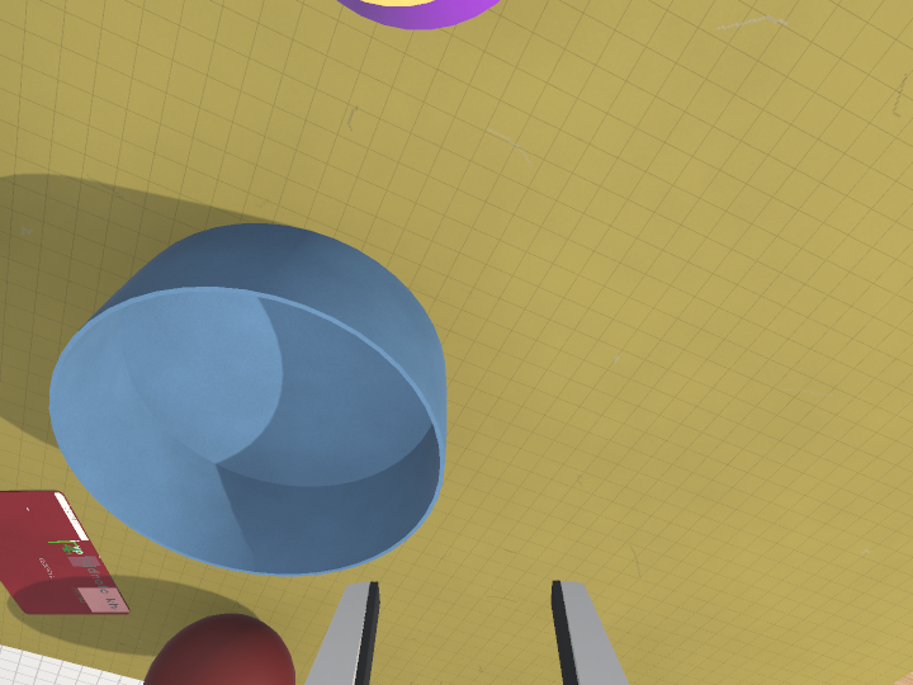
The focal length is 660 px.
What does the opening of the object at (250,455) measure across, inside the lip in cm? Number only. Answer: 11.4
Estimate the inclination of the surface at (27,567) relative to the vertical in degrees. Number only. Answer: 90
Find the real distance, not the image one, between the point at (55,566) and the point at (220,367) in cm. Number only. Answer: 15.4
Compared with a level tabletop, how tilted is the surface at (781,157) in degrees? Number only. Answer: 0
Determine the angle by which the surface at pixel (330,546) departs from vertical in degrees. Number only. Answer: 1
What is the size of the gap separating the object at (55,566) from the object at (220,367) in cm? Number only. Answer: 6.6
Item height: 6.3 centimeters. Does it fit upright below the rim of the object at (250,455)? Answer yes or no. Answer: No.
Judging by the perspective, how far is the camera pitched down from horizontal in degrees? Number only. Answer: 55
